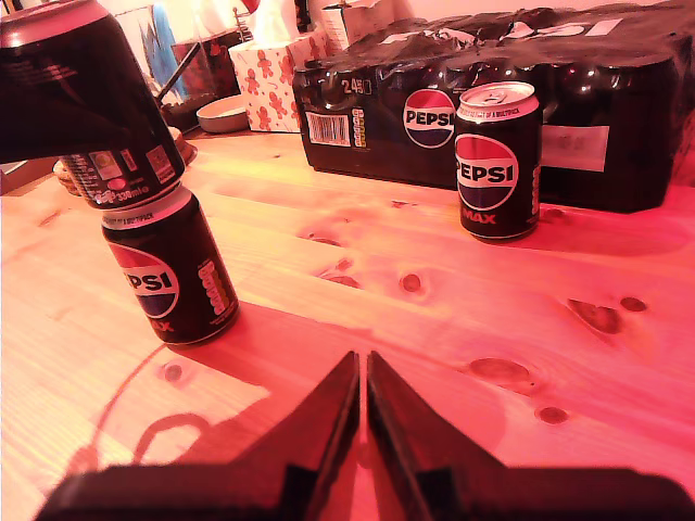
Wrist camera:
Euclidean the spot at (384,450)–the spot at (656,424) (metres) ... 0.22
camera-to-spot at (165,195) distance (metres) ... 0.31
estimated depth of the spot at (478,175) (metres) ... 0.38
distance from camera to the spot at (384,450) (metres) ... 0.10
